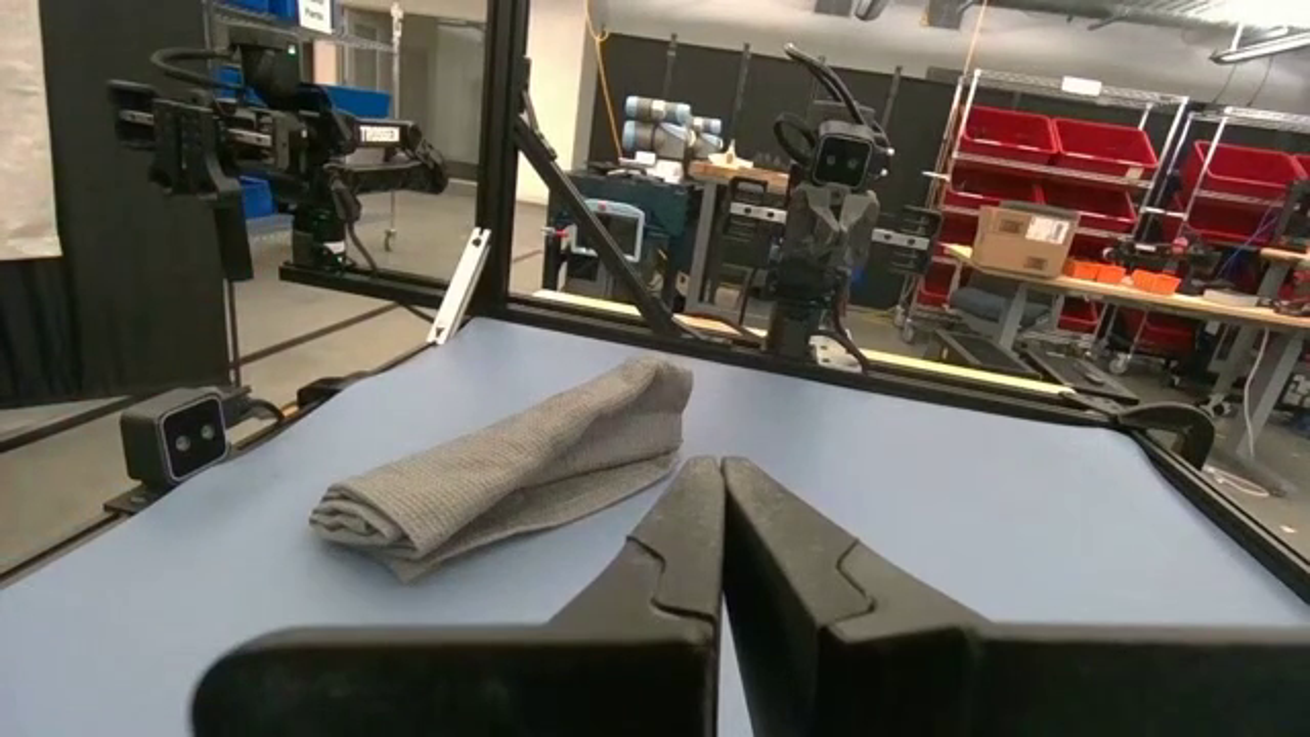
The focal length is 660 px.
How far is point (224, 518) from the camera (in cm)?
37.8
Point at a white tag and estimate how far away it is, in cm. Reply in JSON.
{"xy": [1075, 84], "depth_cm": 322.0}
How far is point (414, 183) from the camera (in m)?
0.81
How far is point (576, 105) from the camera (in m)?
3.95
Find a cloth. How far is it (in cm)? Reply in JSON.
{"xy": [529, 473], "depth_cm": 39.8}
